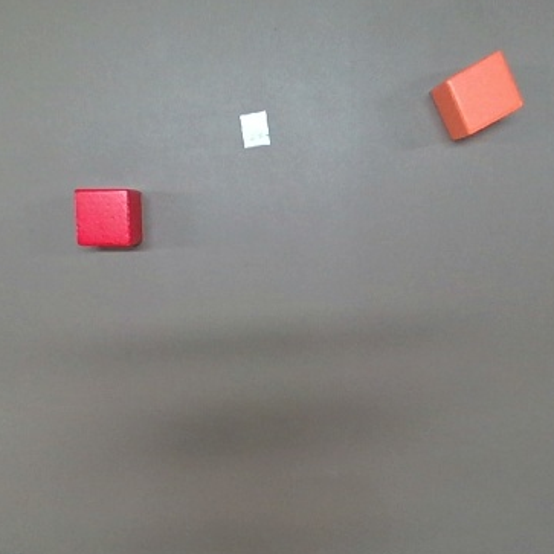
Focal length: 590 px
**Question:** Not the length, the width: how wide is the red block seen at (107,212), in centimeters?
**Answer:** 5.8

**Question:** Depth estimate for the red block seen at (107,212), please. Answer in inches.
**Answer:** 20.5

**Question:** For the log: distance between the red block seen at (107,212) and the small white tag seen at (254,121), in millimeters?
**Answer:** 159

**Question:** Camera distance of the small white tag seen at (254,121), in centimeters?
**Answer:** 54.3

